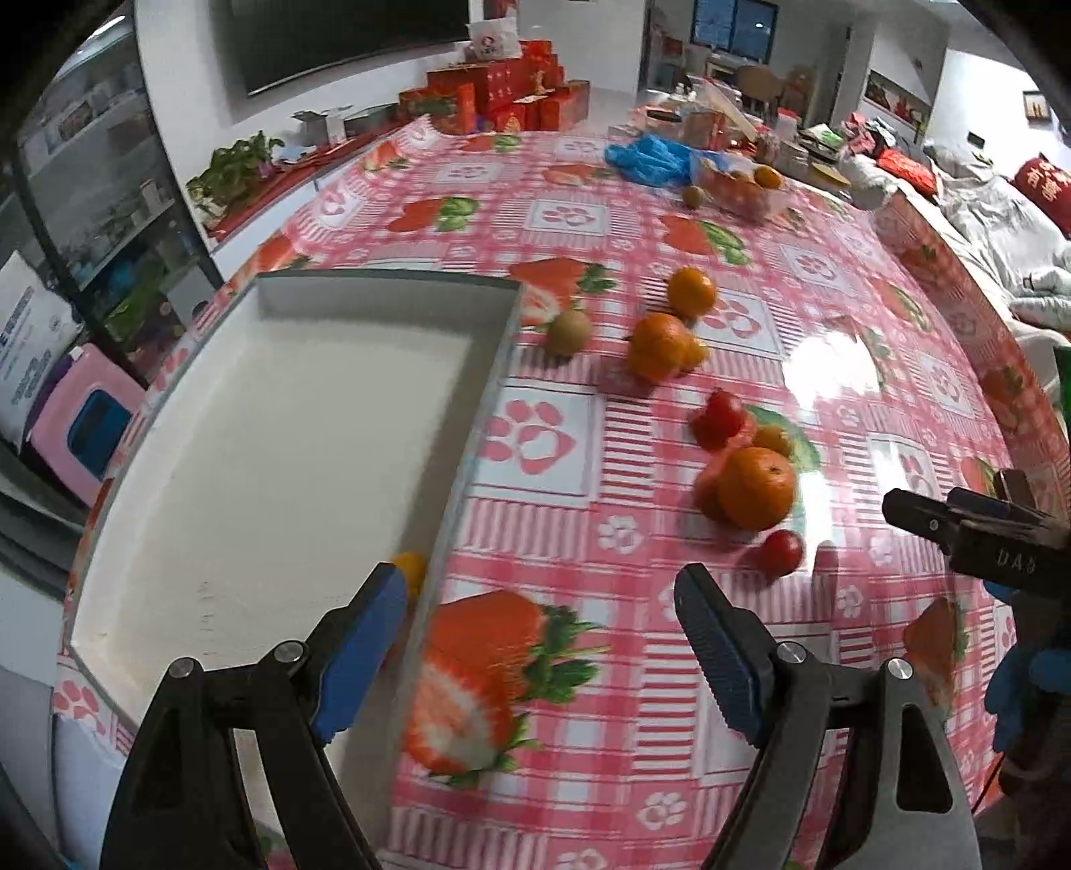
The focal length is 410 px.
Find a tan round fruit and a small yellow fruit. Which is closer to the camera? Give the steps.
Tan round fruit: at (570, 330), depth ≈ 22.0 cm
Small yellow fruit: at (775, 439), depth ≈ 18.5 cm
Depths: 18.5 < 22.0
Closer to the camera: small yellow fruit
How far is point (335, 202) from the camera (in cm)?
32.9
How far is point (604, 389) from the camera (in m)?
0.224
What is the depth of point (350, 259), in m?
0.300
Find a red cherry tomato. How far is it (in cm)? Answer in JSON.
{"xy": [778, 557], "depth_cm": 16.0}
